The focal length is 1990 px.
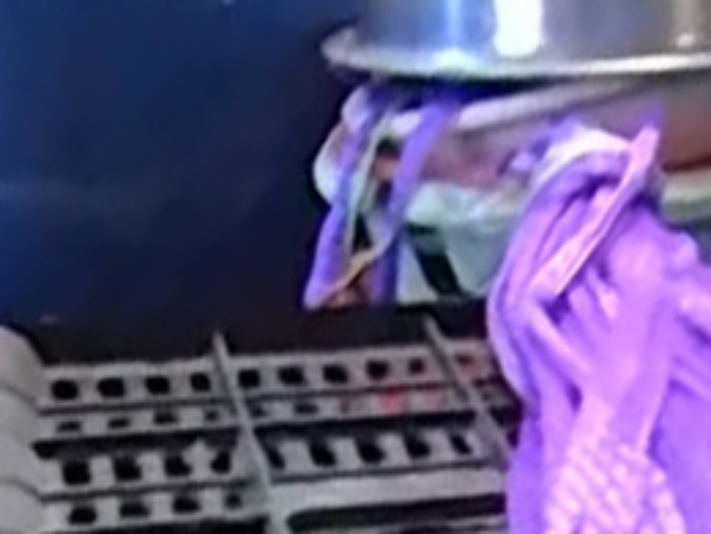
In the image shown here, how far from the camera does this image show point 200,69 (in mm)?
1380

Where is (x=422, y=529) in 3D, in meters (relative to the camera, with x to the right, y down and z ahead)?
(0.021, 0.083, 0.632)

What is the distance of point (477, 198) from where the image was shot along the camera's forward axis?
1182 millimetres

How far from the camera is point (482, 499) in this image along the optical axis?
653 millimetres

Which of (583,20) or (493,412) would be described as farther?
(583,20)

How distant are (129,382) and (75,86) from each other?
67.2 cm

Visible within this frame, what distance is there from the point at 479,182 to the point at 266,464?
1.690 feet

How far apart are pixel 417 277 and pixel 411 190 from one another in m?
0.057

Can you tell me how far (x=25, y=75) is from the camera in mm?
1432

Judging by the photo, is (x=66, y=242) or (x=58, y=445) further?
(x=66, y=242)

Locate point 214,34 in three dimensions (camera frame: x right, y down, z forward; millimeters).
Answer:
(-97, -161, 1389)

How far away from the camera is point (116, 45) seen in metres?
1.419

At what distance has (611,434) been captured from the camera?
2.003ft

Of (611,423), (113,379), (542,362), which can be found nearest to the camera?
(611,423)

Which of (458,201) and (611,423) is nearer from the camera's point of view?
(611,423)

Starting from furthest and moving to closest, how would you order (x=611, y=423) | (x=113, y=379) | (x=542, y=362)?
(x=113, y=379)
(x=542, y=362)
(x=611, y=423)

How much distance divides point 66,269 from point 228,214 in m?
0.120

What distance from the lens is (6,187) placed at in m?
1.405

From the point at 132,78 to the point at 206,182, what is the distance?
0.333ft

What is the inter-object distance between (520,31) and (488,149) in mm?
99

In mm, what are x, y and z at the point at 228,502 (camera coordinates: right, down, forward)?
(-42, 78, 666)

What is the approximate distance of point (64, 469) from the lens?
0.698m
